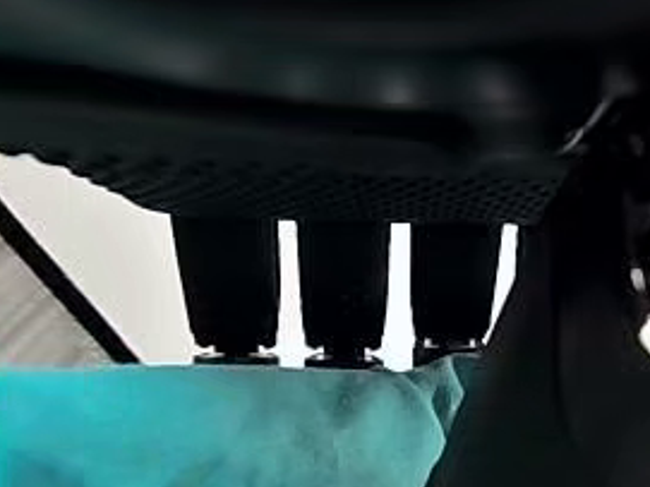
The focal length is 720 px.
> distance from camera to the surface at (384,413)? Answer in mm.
120 millimeters
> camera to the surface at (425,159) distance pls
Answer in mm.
73 millimeters
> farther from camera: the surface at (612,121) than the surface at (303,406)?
no
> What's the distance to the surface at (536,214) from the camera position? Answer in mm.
107 millimeters
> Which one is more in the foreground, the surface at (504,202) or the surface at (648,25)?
the surface at (648,25)
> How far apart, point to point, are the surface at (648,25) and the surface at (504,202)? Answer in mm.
53 millimeters
